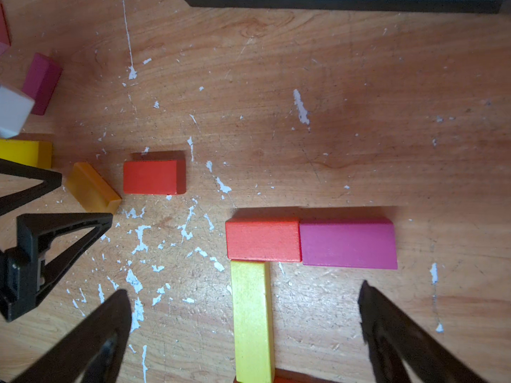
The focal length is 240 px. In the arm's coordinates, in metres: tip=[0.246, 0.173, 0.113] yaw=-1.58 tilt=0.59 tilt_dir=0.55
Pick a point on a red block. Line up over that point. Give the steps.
Red block: at (258, 239)
Where the gripper would land: (286, 242)
Gap right in the picture ≈ -0.022 m
Gap up in the picture ≈ 0.000 m
Picture right, in the arm's axes = (cos(yaw), sin(yaw)) = (cos(-1.58), sin(-1.58)) = (-0.009, -1.000)
Picture up, in the arm's axes = (-sin(yaw), cos(yaw)) = (1.000, -0.009)
Move = gap right × picture right + gap up × picture up = -0.022 × (-0.009, -1.000) + 0.000 × (1.000, -0.009) = (0.000, 0.022) m
New position = tip + move = (0.246, 0.173) + (0.000, 0.022) = (0.246, 0.195) m
Distance to move = √(0.000² + 0.022²) = 0.022 m
Lined up before moving (within 0.02 m)? 0.022 ≥ 0.02, so no
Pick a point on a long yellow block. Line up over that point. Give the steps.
Long yellow block: at (253, 329)
Where the gripper would land: (286, 242)
Gap right in the picture ≈ -0.026 m
Gap up in the picture ≈ -0.066 m
Picture right, in the arm's axes = (cos(yaw), sin(yaw)) = (cos(-1.58), sin(-1.58)) = (-0.009, -1.000)
Picture up, in the arm's axes = (-sin(yaw), cos(yaw)) = (1.000, -0.009)
Move = gap right × picture right + gap up × picture up = -0.026 × (-0.009, -1.000) + (-0.066) × (1.000, -0.009) = (-0.066, 0.027) m
New position = tip + move = (0.246, 0.173) + (-0.066, 0.027) = (0.180, 0.200) m
Distance to move = √((-0.066)² + 0.027²) = 0.071 m
Lined up before moving (within 0.02 m)? 0.071 ≥ 0.02, so no
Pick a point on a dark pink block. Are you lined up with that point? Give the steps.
Dark pink block: at (350, 243)
Where the gripper would land: (286, 242)
Gap right in the picture ≈ 0.043 m
Gap up in the picture ≈ 0.003 m
Picture right, in the arm's axes = (cos(yaw), sin(yaw)) = (cos(-1.58), sin(-1.58)) = (-0.009, -1.000)
Picture up, in the arm's axes = (-sin(yaw), cos(yaw)) = (1.000, -0.009)
Move = gap right × picture right + gap up × picture up = 0.043 × (-0.009, -1.000) + 0.003 × (1.000, -0.009) = (0.003, -0.043) m
New position = tip + move = (0.246, 0.173) + (0.003, -0.043) = (0.249, 0.130) m
Distance to move = √(0.003² + (-0.043)²) = 0.043 m
Lined up (within 0.02 m)? 0.043 ≥ 0.02, so no
